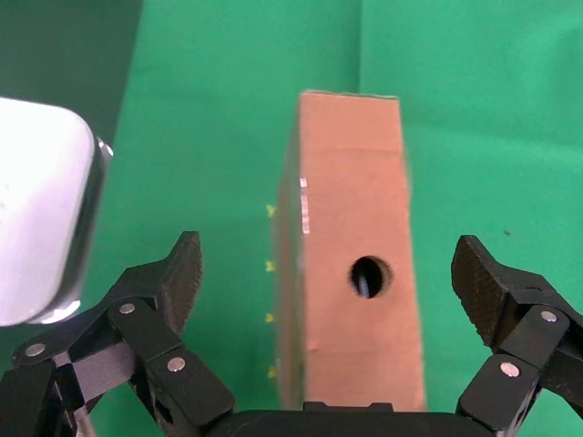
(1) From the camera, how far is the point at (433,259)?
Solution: 0.436 m
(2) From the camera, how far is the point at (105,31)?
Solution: 0.526 m
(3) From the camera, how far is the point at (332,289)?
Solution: 0.161 m
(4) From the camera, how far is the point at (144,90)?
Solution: 0.477 m
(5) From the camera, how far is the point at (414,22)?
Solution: 0.531 m
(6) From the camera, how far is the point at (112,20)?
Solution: 0.530 m
